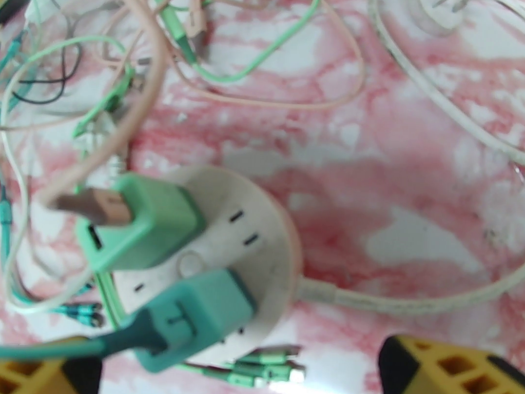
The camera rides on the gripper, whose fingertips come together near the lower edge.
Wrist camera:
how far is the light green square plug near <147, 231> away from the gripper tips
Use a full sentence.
Distance from the claw tips to the light green square plug near <147, 231> is estimated at 5.9 centimeters.
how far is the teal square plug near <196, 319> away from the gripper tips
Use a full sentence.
Distance from the claw tips to the teal square plug near <196, 319> is estimated at 2.4 centimeters.
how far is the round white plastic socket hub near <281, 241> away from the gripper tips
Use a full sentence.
Distance from the claw tips to the round white plastic socket hub near <281, 241> is estimated at 6.4 centimeters.
